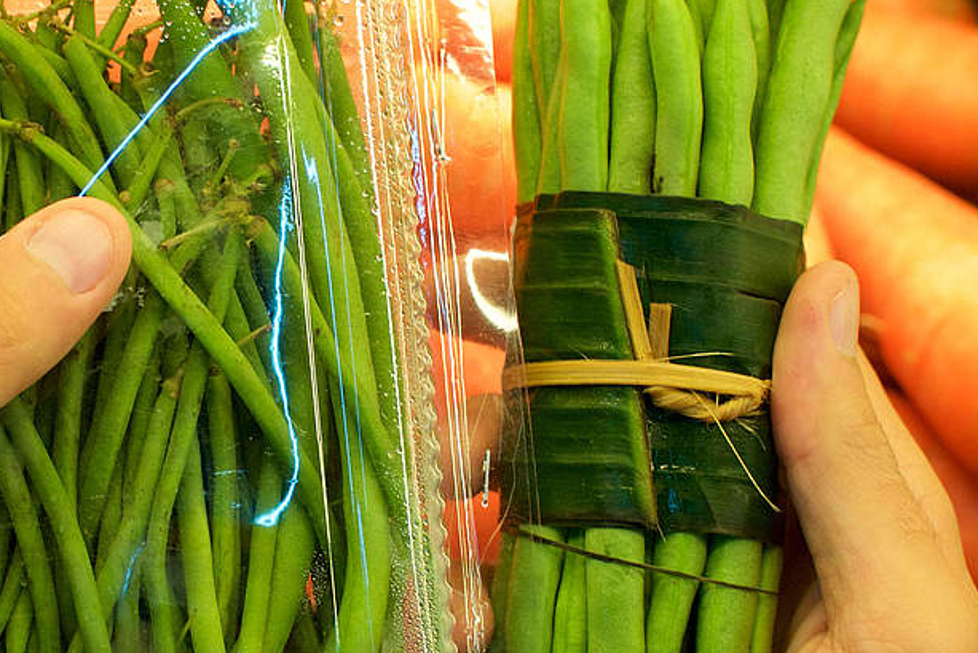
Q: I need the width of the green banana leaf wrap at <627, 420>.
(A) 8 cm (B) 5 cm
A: B
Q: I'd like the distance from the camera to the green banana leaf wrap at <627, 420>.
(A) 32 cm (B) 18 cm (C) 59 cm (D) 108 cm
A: A
